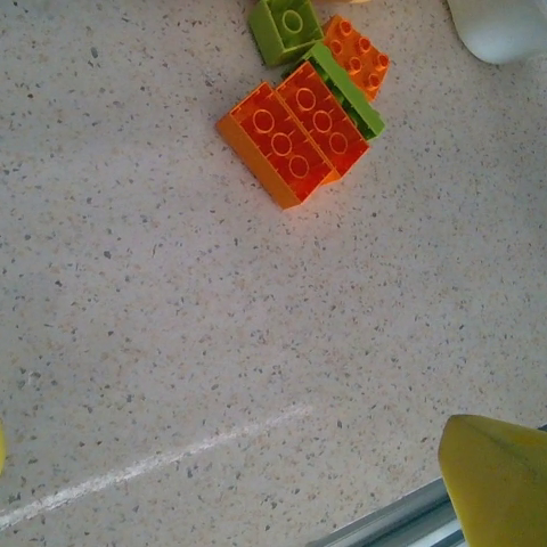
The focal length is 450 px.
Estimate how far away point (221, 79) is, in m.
0.256
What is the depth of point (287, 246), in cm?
26.7
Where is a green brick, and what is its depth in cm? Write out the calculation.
Position in the image: (349, 96)
Edges: (309, 50), (381, 132)
Size in pixels = sqrt((381 - 309)^2 + (132 - 50)^2) = 109 px
True size ≈ 6.3 cm
Depth = focal length * true size / size in pixels = 450 * 6.3 / 109 = 26.0 cm
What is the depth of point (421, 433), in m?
0.302
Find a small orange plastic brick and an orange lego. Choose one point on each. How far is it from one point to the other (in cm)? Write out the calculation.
Small orange plastic brick: at (354, 51), depth ≈ 27.0 cm
Orange lego: at (263, 131), depth ≈ 24.0 cm
Difference across the image ≈ 8.4 cm
Depth difference = 27.0 - 24.0 = 3.0 cm
Straight-line distance = sqrt(difference across the image^2 + depth difference^2) = sqrt(8.4^2 + 3.0^2) = 8.9 cm
